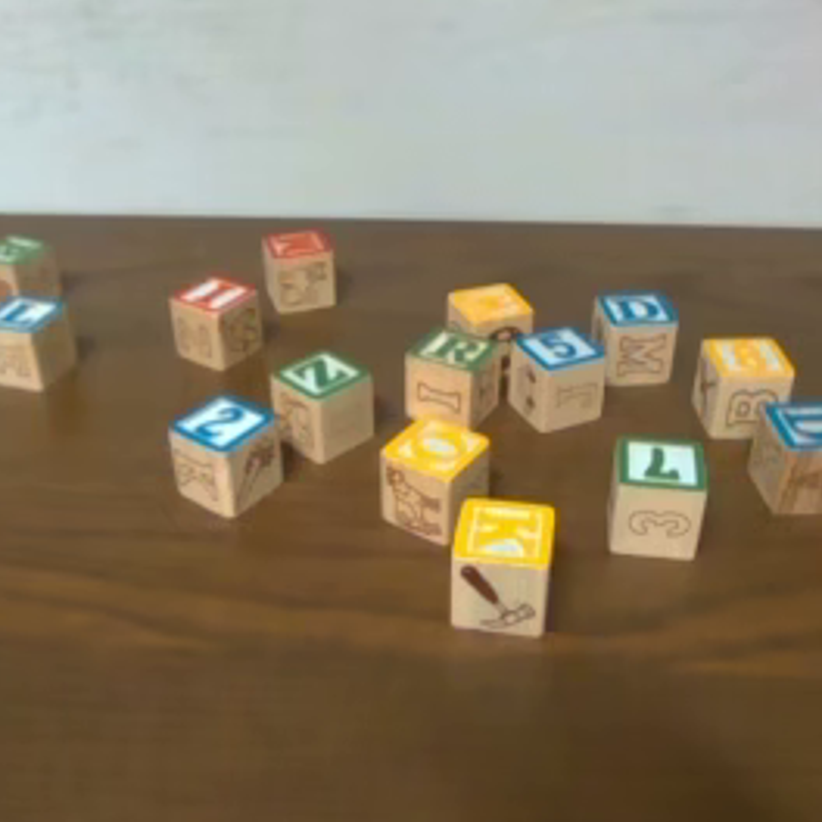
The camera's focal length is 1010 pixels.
Horizontally in the camera view, the space between the block @ [505, 540] and the cube @ [325, 396] lies on which side of the block @ [505, 540], left or right?
left
If this shot were printed on clear film and looked at from the back, would the cube @ [325, 396] appear on the right or left of the block @ [505, 540]?
right
